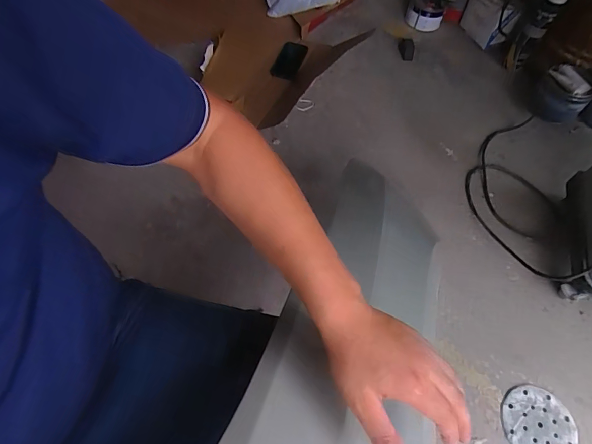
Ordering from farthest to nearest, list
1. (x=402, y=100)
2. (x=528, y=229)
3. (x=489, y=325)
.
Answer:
1. (x=402, y=100)
2. (x=528, y=229)
3. (x=489, y=325)

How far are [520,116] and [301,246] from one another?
0.950 m

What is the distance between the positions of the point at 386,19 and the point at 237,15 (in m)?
0.434

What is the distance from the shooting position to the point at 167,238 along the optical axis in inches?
34.55

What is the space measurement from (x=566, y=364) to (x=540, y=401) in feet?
0.340

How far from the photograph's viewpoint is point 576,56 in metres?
0.946

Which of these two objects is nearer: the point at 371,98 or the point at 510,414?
the point at 510,414

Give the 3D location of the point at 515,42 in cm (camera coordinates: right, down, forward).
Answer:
(58.8, -48.1, 99.9)

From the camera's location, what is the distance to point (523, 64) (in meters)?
1.031

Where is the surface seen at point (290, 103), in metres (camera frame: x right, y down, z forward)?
(-0.013, -0.314, 0.994)

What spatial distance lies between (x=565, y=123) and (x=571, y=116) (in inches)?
0.97

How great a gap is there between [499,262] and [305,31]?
79.8 centimetres

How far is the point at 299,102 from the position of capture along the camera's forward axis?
3.356 feet

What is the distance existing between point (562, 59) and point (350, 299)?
1034mm

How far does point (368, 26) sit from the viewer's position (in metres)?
1.054

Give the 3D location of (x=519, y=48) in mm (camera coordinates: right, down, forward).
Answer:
(604, -469, 1007)

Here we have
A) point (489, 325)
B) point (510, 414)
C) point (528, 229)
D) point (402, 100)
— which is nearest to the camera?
point (510, 414)

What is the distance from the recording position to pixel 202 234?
87.7 centimetres

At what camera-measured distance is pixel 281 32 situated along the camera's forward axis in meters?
1.086

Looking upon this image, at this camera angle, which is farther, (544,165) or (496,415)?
(544,165)

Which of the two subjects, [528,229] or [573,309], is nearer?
[573,309]

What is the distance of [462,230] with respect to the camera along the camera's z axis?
2.889 ft

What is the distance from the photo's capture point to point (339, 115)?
1.007 metres
